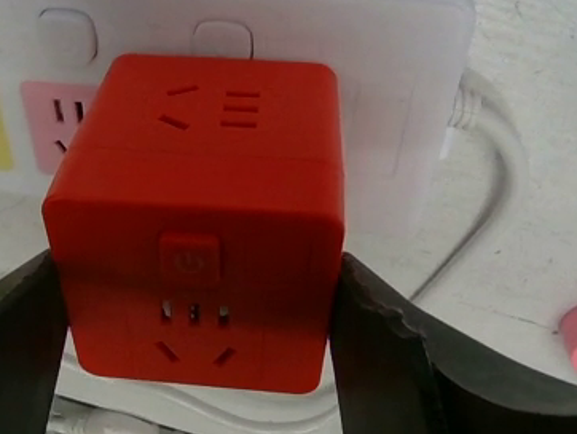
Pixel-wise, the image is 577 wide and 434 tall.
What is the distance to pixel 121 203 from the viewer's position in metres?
0.115

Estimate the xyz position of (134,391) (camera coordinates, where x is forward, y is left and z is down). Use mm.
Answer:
(322, 80, 91)

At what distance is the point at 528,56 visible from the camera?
186 mm

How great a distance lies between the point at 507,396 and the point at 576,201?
0.557 ft

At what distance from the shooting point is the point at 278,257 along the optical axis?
4.83 inches

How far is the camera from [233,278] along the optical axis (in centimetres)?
12.7

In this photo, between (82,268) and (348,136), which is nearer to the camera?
(82,268)

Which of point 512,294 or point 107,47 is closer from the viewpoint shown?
point 107,47

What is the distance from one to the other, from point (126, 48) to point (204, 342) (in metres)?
0.078

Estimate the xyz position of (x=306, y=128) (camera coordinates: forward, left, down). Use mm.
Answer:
(135, -4, -19)

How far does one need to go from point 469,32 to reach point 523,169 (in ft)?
0.242

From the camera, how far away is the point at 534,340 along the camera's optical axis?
0.269 m

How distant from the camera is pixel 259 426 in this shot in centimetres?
32.9

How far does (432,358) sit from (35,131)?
0.137 m

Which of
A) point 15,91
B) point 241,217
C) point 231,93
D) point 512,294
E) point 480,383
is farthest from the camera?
point 512,294

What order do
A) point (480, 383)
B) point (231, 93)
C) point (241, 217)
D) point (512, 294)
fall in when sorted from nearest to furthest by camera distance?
1. point (480, 383)
2. point (241, 217)
3. point (231, 93)
4. point (512, 294)

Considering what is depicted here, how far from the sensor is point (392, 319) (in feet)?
0.336

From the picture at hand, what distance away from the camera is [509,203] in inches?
8.77

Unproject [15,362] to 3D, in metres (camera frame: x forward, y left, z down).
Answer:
(0.105, 0.047, 0.025)

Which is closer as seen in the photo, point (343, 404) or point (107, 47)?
point (343, 404)

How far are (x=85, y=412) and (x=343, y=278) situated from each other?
266mm

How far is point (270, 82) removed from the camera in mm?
146
